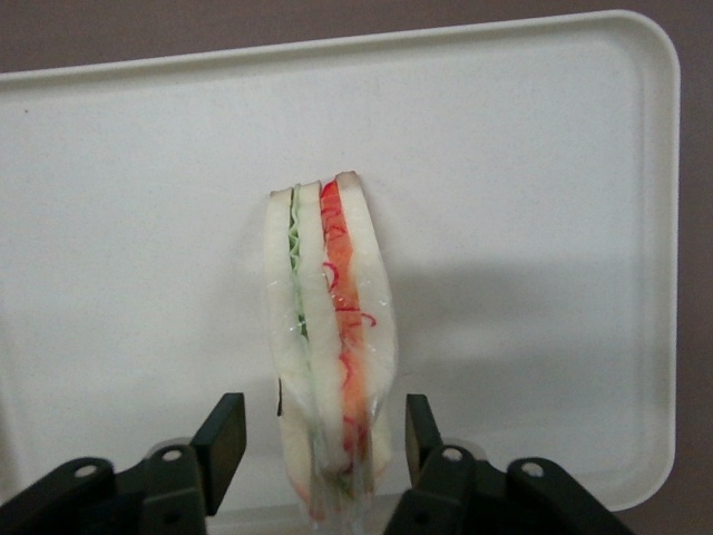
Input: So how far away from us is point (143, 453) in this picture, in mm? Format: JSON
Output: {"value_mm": 245}
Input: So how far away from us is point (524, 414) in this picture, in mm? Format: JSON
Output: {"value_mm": 244}
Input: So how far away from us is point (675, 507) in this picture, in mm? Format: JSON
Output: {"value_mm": 255}
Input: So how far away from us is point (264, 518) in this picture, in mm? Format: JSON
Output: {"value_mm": 251}
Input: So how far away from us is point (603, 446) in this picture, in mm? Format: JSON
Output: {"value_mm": 248}
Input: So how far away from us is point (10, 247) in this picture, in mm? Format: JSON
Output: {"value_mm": 226}
